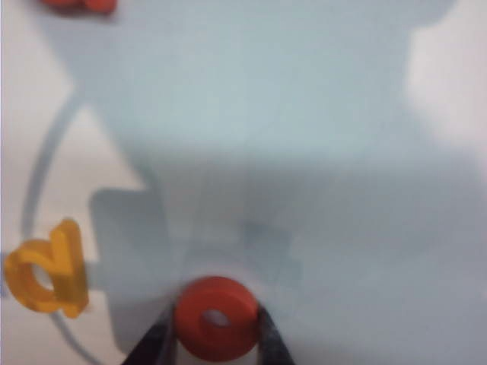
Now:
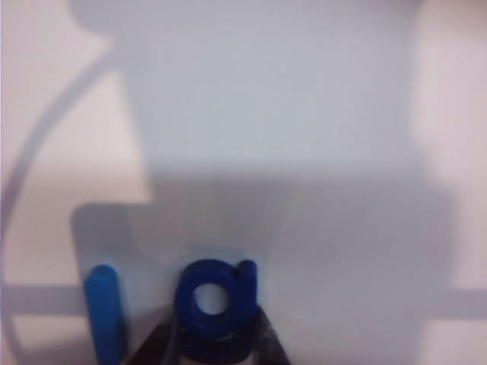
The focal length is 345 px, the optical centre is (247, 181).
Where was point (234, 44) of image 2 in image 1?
out of view
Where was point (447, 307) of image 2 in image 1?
out of view
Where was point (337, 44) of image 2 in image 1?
out of view
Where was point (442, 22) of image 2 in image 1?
out of view
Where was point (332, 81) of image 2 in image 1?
out of view
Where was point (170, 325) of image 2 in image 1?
on the gripper
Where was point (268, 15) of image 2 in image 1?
out of view
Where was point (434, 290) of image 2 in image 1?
out of view
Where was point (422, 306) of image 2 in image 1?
out of view
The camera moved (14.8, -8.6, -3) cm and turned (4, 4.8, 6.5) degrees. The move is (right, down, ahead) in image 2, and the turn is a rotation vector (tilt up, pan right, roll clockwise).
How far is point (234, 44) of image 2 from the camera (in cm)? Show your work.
Match in image 1: out of view, so can't triangulate
Estimated depth: about 7.6 cm
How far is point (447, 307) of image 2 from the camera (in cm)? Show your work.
Match in image 1: out of view, so can't triangulate
Estimated depth: about 10.0 cm
